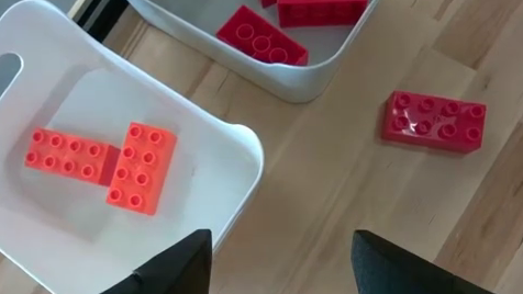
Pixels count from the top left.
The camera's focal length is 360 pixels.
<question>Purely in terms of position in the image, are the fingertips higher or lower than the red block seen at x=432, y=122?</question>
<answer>Lower.</answer>
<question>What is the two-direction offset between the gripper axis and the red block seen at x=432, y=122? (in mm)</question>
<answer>112mm to the right; 14mm up.</answer>
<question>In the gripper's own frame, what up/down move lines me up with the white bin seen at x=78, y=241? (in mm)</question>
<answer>80mm down.</answer>
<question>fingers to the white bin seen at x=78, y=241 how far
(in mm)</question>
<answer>Roughly 225mm.</answer>
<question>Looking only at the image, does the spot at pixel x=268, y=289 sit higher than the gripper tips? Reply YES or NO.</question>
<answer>NO.</answer>
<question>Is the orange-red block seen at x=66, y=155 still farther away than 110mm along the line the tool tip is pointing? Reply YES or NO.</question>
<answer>YES.</answer>
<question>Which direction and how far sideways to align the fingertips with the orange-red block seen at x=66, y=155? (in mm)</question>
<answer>151mm to the left.</answer>
